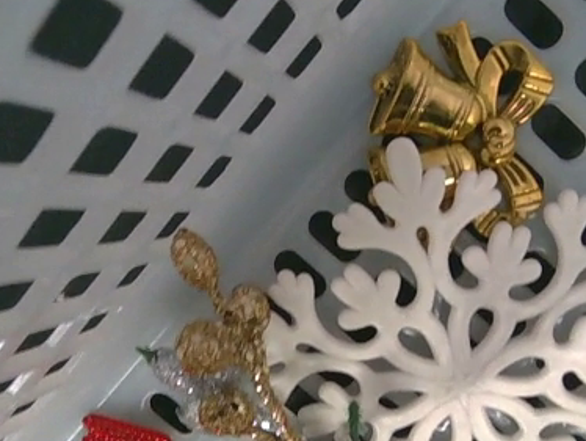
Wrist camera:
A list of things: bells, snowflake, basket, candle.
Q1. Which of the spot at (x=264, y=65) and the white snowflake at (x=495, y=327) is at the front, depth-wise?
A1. the spot at (x=264, y=65)

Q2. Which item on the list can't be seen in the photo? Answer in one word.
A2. candle

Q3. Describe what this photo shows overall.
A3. The photo looks down into a pale basket with rows of holes in its sides and bottom, holding several festive decorations. Among them are a white snowflake, shiny gold bells with a bow, and a glittery gold piece. A bit of something red and sparkly shows at the bottom edge.

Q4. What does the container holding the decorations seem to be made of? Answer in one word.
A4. plastic

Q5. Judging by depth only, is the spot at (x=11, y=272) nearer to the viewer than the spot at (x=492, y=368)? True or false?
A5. true

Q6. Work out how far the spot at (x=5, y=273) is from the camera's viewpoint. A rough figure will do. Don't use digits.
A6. sixty-five millimetres

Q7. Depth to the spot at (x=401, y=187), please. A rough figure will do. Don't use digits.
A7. ninety-eight millimetres

